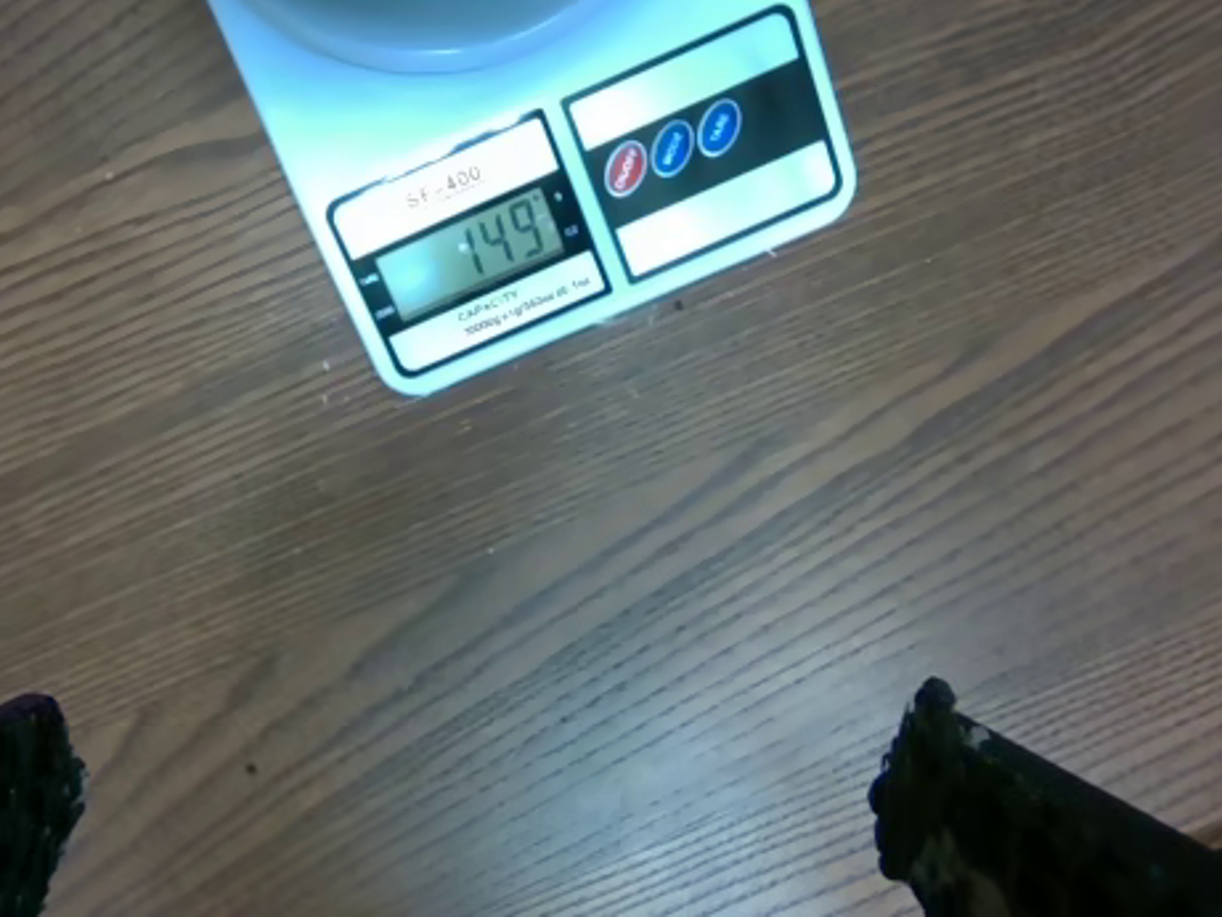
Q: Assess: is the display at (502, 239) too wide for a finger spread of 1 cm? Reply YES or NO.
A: YES
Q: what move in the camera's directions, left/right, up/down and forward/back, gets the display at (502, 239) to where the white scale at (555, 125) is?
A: right 1.5 cm / up 3.1 cm / back 0.8 cm
